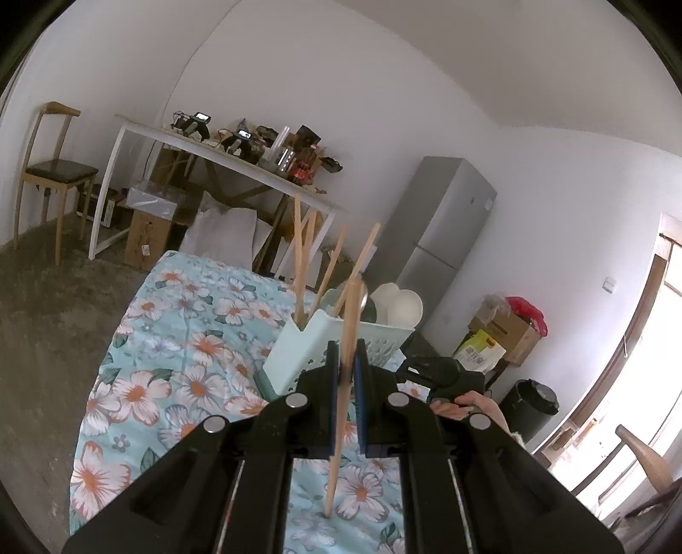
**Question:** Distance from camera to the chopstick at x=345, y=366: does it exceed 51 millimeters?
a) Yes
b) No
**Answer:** a) Yes

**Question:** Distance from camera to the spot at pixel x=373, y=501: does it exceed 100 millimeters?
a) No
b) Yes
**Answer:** b) Yes

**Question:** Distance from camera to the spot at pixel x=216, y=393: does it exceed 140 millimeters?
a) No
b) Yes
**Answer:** b) Yes

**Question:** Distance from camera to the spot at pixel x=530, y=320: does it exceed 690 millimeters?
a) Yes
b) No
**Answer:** a) Yes

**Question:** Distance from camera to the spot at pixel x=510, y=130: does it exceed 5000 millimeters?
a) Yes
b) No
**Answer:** b) No

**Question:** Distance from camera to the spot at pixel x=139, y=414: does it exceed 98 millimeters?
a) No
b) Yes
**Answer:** b) Yes

